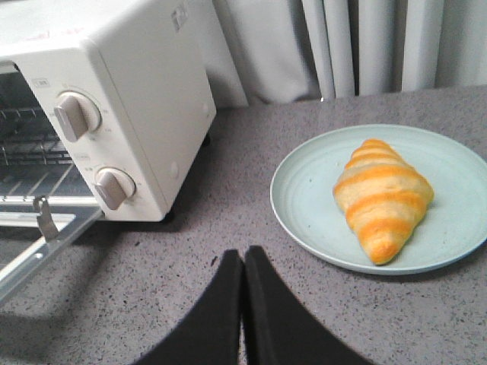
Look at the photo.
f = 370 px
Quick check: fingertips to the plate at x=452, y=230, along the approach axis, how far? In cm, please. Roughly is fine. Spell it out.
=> Eighteen centimetres
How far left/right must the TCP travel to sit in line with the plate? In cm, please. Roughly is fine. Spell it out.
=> Eighteen centimetres to the right
